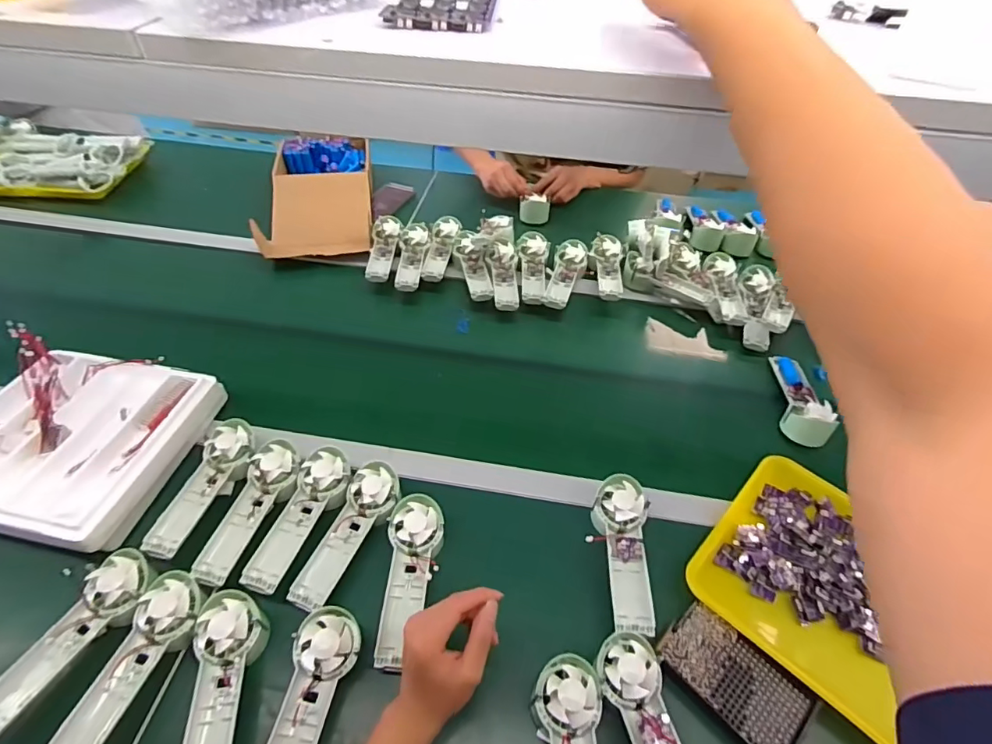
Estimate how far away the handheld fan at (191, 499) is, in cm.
61.3
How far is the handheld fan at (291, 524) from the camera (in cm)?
58.7
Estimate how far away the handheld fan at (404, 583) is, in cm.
55.2
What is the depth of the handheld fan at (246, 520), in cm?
58.9
